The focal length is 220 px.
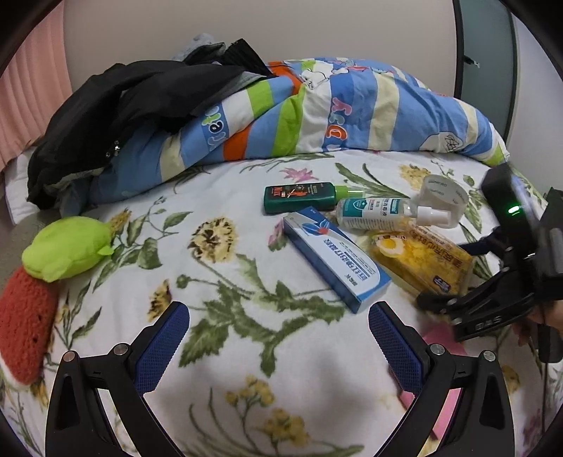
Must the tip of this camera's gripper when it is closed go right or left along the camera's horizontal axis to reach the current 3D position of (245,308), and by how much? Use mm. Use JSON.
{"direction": "left", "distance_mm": 36}

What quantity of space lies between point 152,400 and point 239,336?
117 millimetres

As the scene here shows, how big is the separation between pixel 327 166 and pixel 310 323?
0.288m

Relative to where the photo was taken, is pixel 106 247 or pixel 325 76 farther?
pixel 325 76

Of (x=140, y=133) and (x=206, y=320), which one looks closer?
(x=206, y=320)

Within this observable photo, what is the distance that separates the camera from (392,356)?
8.0 cm

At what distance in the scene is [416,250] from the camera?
212mm

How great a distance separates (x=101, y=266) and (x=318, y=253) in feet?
1.136

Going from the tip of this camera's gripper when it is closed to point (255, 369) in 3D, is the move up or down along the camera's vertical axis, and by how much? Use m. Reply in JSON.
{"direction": "down", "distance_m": 0.077}

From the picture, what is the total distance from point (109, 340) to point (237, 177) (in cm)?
34.1

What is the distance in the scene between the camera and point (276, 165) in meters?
0.397

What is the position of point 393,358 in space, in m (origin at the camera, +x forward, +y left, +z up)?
(0.079, -0.051, -0.053)

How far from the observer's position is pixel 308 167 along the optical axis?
0.383 metres

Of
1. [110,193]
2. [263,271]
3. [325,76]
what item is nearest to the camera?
[263,271]

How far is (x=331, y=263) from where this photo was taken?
0.208 m

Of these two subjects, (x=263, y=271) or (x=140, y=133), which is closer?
(x=263, y=271)

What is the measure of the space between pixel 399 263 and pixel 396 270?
0.033 ft

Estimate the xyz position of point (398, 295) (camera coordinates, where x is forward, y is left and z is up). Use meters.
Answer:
(0.197, -0.120, -0.056)

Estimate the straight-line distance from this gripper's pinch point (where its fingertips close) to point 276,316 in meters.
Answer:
0.082

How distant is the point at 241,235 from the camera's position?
0.946ft

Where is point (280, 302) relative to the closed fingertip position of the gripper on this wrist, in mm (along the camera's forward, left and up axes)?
(82, 1, -27)

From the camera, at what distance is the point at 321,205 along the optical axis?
0.292 meters

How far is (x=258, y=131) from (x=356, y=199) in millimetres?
253

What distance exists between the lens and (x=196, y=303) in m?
0.219

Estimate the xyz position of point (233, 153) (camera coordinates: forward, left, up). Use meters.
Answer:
(0.420, 0.099, 0.183)

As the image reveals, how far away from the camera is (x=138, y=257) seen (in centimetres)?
28.0

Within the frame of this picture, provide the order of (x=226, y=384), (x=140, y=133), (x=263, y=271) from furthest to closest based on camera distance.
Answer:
1. (x=140, y=133)
2. (x=263, y=271)
3. (x=226, y=384)
